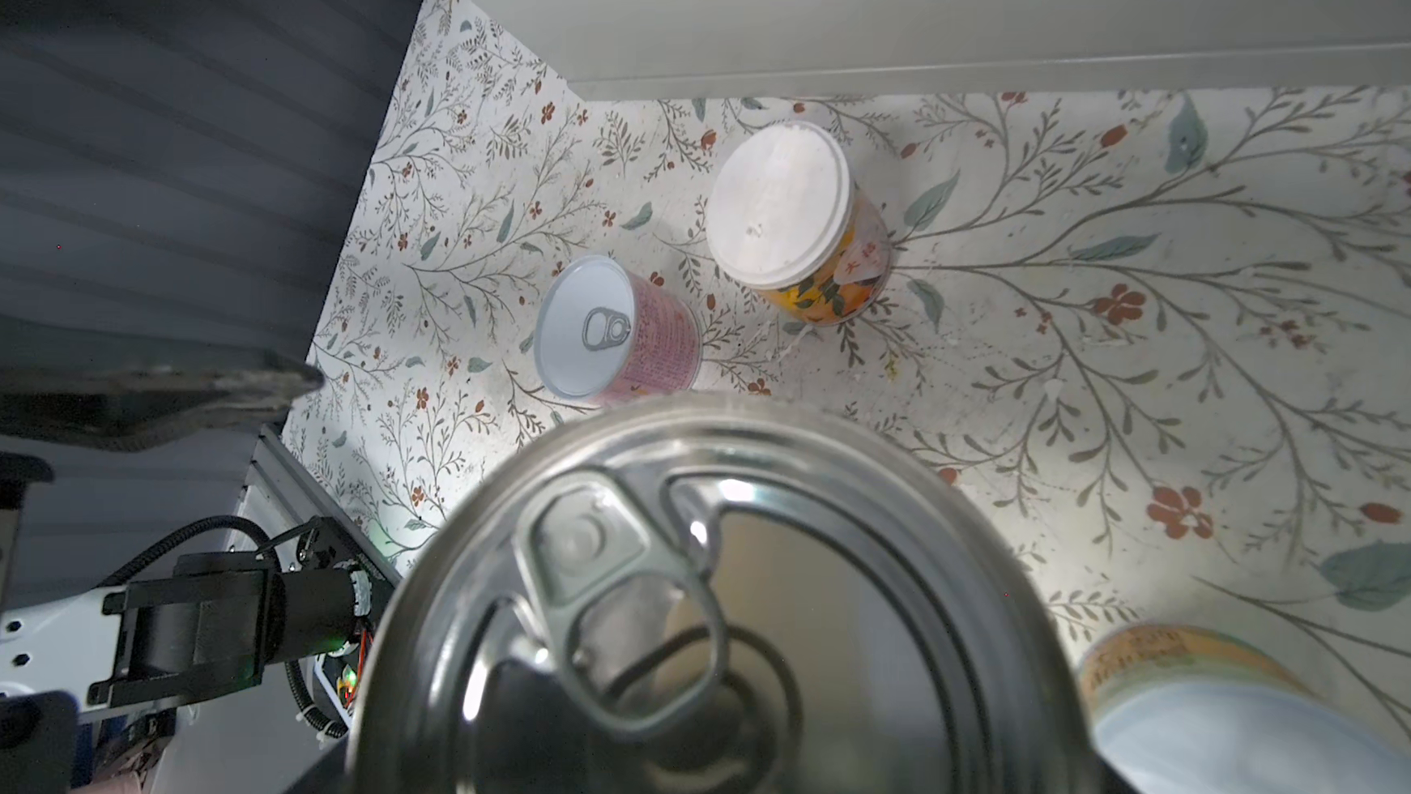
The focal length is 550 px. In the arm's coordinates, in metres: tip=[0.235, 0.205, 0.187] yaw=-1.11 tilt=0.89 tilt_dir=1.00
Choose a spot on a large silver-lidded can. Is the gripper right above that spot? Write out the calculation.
Large silver-lidded can: pixel (719, 657)
Spot straight below the gripper: (709, 687)
Gap right in the picture ≈ 0.017 m
Gap up in the picture ≈ 0.010 m
Picture right, in the arm's axes = (cos(yaw), sin(yaw)) = (cos(-1.11), sin(-1.11)) = (0.445, -0.896)
Picture up, in the arm's axes = (-sin(yaw), cos(yaw)) = (0.896, 0.445)
Move = gap right * picture right + gap up * picture up = 0.017 * (0.445, -0.896) + 0.010 * (0.896, 0.445) = (0.017, -0.011) m
Target = tip + move = (0.235, 0.205) + (0.017, -0.011) = (0.252, 0.194) m
Length of the move = sqrt(0.017^2 + (-0.011)^2) = 0.02025 m
Lined up (within 0.02 m)? 0.02025 >= 0.02, so no
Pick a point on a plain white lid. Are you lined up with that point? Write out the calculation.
Plain white lid: pixel (778, 204)
Spot straight below the gripper: (709, 687)
Gap right in the picture ≈ -0.026 m (as if seen from straight overhead; perspective puts the point's pixel right of the landing spot)
Gap up in the picture ≈ 0.145 m
Picture right, in the arm's axes = (cos(yaw), sin(yaw)) = (cos(-1.11), sin(-1.11)) = (0.445, -0.896)
Picture up, in the arm's axes = (-sin(yaw), cos(yaw)) = (0.896, 0.445)
Move = gap right * picture right + gap up * picture up = -0.026 * (0.445, -0.896) + 0.145 * (0.896, 0.445) = (0.118, 0.088) m
Target = tip + move = (0.235, 0.205) + (0.118, 0.088) = (0.353, 0.293) m
Length of the move = sqrt(0.118^2 + 0.088^2) = 0.147 m
Lined up (within 0.02 m)? 0.147 >= 0.02, so no
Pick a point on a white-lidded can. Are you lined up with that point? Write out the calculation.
White-lidded can: pixel (616, 336)
Spot straight below the gripper: (709, 687)
Gap right in the picture ≈ -0.126 m
Gap up in the picture ≈ 0.115 m
Picture right, in the arm's axes = (cos(yaw), sin(yaw)) = (cos(-1.11), sin(-1.11)) = (0.445, -0.896)
Picture up, in the arm's axes = (-sin(yaw), cos(yaw)) = (0.896, 0.445)
Move = gap right * picture right + gap up * picture up = -0.126 * (0.445, -0.896) + 0.115 * (0.896, 0.445) = (0.047, 0.164) m
Target = tip + move = (0.235, 0.205) + (0.047, 0.164) = (0.282, 0.369) m
Length of the move = sqrt(0.047^2 + 0.164^2) = 0.171 m
Lined up (within 0.02 m)? 0.171 >= 0.02, so no
